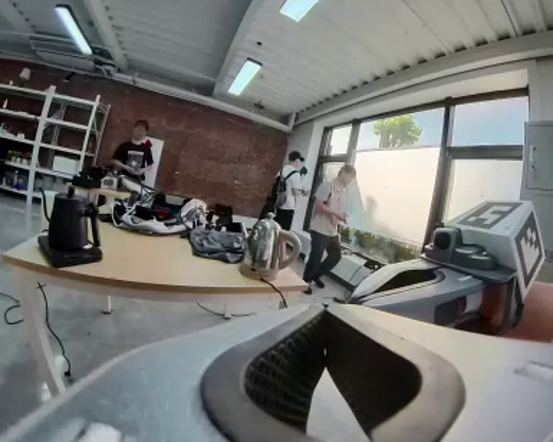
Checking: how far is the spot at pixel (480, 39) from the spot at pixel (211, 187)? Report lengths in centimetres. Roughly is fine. 486 centimetres
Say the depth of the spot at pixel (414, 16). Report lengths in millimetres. 1154 millimetres
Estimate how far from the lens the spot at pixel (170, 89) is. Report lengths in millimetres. 3530 millimetres
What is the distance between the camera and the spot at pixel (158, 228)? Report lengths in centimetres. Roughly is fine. 100 centimetres
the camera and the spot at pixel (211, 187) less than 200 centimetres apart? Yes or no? no
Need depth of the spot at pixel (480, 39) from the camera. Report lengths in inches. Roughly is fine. 40 inches
